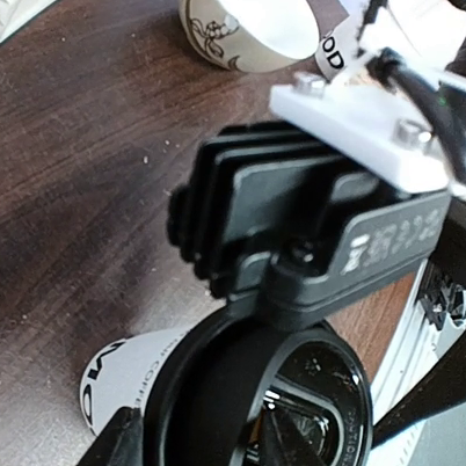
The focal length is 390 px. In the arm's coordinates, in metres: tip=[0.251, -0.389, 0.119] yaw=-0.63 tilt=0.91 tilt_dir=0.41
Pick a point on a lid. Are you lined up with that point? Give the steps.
Lid: pixel (210, 410)
Where the gripper would land if it went straight down: (201, 426)
Error right in the picture ~ 0.000 m
Error up in the picture ~ 0.005 m
Picture right, in the arm's axes = (cos(yaw), sin(yaw)) = (cos(-0.63), sin(-0.63)) = (0.808, -0.589)
Picture up, in the arm's axes = (-sin(yaw), cos(yaw)) = (0.589, 0.808)
Move = error right * picture right + error up * picture up = 0.000 * (0.808, -0.589) + 0.005 * (0.589, 0.808) = (0.003, 0.004) m
Target = tip + move = (0.251, -0.389) + (0.003, 0.004) = (0.254, -0.385) m
Length of the move = sqrt(0.003**2 + 0.004**2) = 0.005 m
Lined up (within 0.02 m)? 0.005 < 0.02, so yes
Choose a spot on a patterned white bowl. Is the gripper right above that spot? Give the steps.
Patterned white bowl: pixel (245, 5)
Where the gripper would land if it went straight down: (201, 426)
Error right in the picture ~ 0.097 m
Error up in the picture ~ 0.293 m
Picture right, in the arm's axes = (cos(yaw), sin(yaw)) = (cos(-0.63), sin(-0.63)) = (0.808, -0.589)
Picture up, in the arm's axes = (-sin(yaw), cos(yaw)) = (0.589, 0.808)
Move = error right * picture right + error up * picture up = 0.097 * (0.808, -0.589) + 0.293 * (0.589, 0.808) = (0.251, 0.180) m
Target = tip + move = (0.251, -0.389) + (0.251, 0.180) = (0.502, -0.209) m
Length of the move = sqrt(0.251**2 + 0.180**2) = 0.309 m
Lined up (within 0.02 m)? 0.309 >= 0.02, so no
